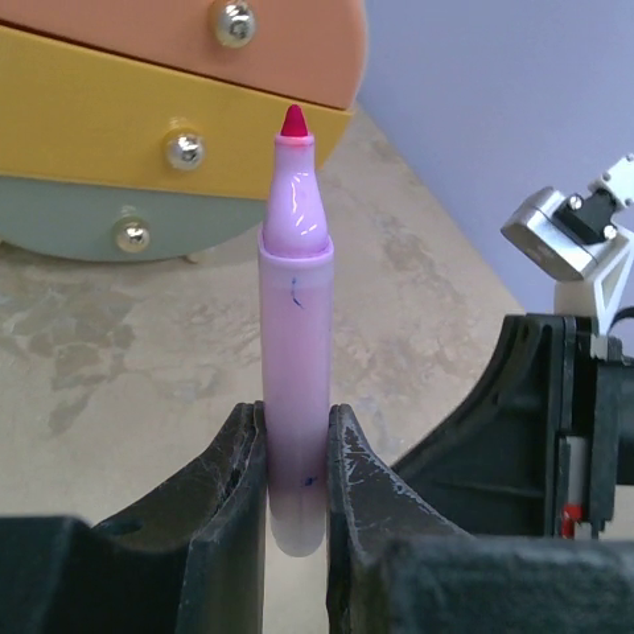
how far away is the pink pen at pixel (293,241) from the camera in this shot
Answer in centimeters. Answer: 10.2 centimeters
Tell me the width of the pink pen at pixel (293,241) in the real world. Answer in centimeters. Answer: 1.4 centimeters
